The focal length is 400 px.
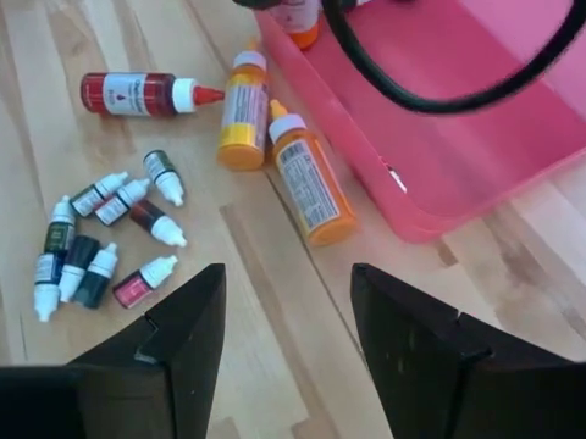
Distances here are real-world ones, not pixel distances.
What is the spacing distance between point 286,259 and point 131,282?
10.7 cm

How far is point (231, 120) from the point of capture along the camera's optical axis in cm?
28.9

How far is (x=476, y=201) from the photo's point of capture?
0.942 feet

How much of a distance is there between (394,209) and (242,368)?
142 millimetres

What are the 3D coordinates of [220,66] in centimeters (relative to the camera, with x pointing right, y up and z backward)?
(-6.5, 13.8, -35.2)

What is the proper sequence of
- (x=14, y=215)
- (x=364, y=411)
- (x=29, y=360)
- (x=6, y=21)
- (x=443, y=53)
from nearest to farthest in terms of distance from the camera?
1. (x=364, y=411)
2. (x=29, y=360)
3. (x=14, y=215)
4. (x=443, y=53)
5. (x=6, y=21)

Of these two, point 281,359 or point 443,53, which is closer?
point 281,359

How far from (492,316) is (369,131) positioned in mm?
156

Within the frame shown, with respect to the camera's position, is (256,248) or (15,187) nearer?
(256,248)

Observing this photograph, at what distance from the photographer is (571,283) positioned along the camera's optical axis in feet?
0.862

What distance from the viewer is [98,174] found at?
0.316 meters

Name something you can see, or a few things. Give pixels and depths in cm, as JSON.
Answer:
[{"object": "tiny bottles", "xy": [109, 245], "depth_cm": 28.0}]

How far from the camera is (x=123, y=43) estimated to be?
14.70 inches

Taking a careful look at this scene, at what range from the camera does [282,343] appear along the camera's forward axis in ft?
0.846

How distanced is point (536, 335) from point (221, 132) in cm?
24.4

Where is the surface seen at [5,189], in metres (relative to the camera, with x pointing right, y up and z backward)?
(-0.244, 0.025, -0.317)

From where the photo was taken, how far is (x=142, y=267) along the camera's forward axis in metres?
0.269

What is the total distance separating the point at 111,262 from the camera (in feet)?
0.904
